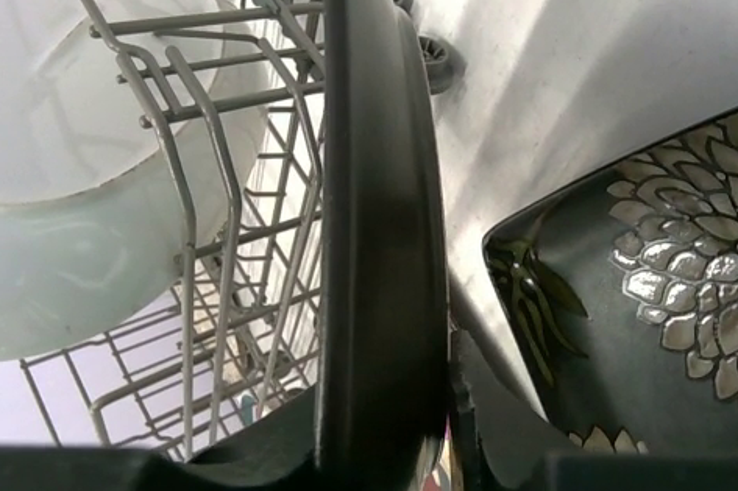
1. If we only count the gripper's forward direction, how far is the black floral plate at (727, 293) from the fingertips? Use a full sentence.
In the gripper's forward direction, the gap from the tips to the black floral plate at (727, 293) measures 5.6 cm.
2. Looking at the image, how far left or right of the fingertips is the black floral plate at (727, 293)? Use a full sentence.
The TCP must translate sideways to align with the black floral plate at (727, 293), by 11.2 cm right.
